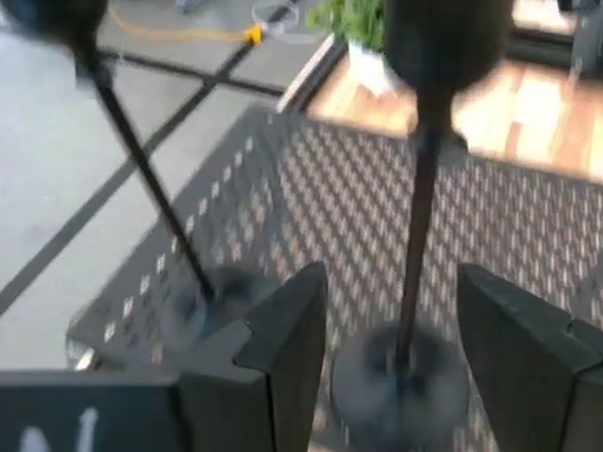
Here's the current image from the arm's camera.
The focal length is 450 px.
Operator: Tell me how to nudge the arm so it's aiming right at the black thin-stemmed holder @ (400, 390).
Robot: 0.5in right, 3.8in down
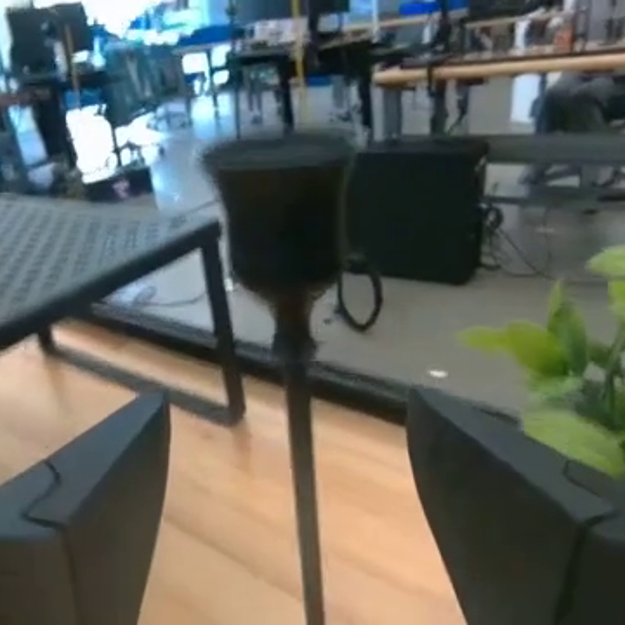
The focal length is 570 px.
Operator: Tell me how to nudge the arm so it's aiming right at the black thin-stemmed holder @ (278, 174).
Robot: 0.2in left, 1.7in up
